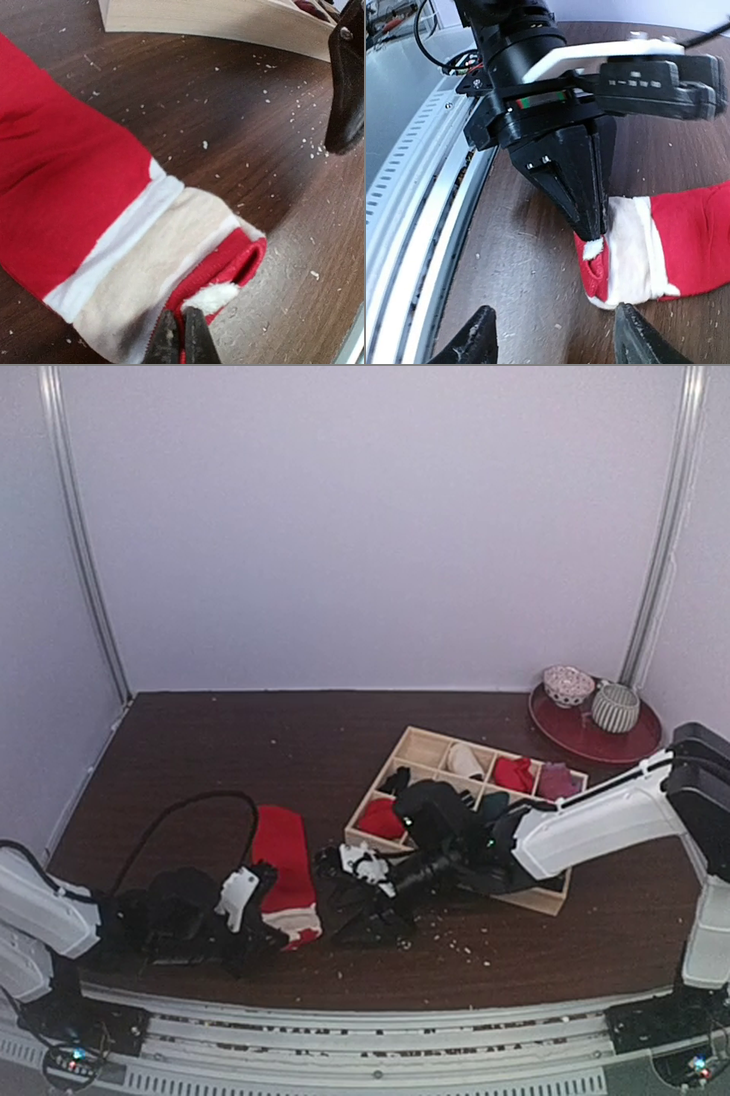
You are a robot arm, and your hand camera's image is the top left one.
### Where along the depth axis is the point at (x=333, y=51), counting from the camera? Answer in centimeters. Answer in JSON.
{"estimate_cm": 9.6}

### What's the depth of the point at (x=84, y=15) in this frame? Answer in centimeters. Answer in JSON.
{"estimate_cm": 16.1}

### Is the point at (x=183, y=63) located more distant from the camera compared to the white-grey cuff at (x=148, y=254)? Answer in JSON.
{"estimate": true}

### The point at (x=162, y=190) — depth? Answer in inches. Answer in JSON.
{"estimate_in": 4.4}

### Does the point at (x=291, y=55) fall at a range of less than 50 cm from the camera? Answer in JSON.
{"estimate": true}

